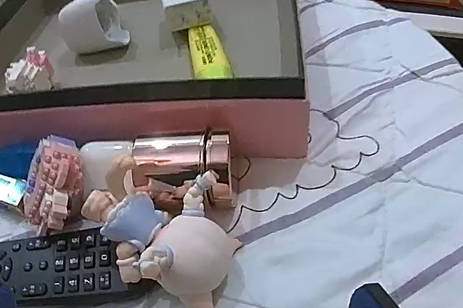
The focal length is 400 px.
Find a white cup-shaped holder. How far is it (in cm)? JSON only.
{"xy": [93, 22], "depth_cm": 31.5}
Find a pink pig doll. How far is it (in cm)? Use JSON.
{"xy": [192, 254], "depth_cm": 17.4}
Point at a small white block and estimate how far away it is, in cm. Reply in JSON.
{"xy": [184, 5], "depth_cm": 30.8}
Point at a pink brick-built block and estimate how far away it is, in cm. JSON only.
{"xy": [54, 185], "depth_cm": 21.0}
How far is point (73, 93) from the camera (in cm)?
22.9
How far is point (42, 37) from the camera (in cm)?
39.3
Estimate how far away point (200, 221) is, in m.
0.185
